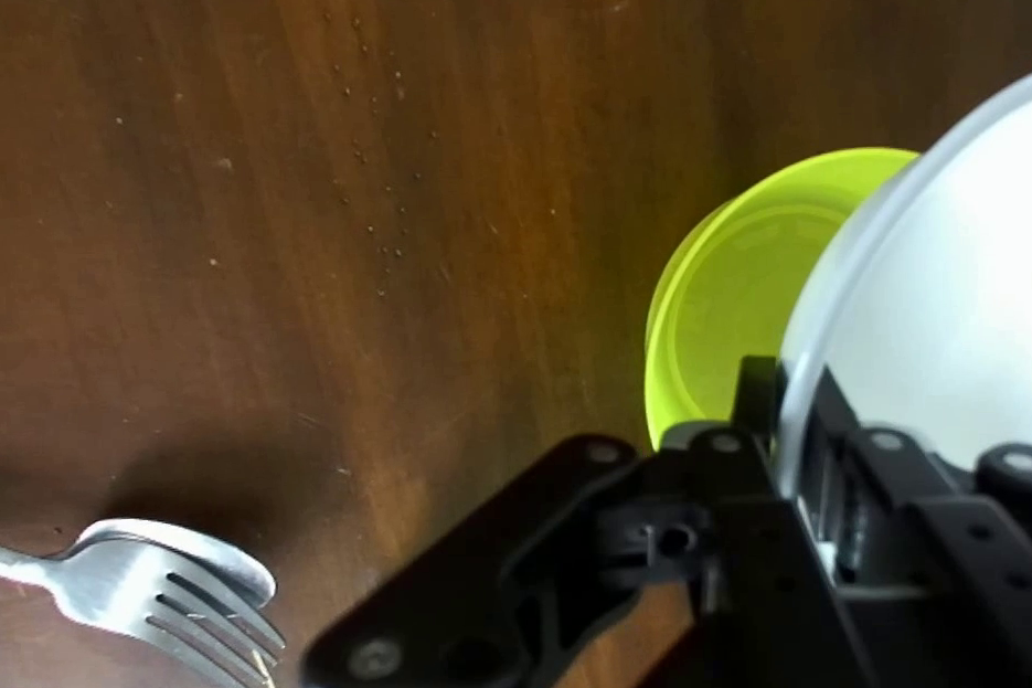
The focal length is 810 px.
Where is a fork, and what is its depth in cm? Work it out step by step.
Pixel: (131, 590)
Edges: (84, 624), (118, 539)
Size in pixels = sqrt((118 - 84)^2 + (624 - 539)^2) = 92 px
Actual size ≈ 2.7 cm
Distance from the camera = focal length * actual size / size in pixels = 810 * 2.7 / 92 = 23.8 cm
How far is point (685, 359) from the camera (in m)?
0.256
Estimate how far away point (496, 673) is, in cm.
8.5
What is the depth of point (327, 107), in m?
0.218
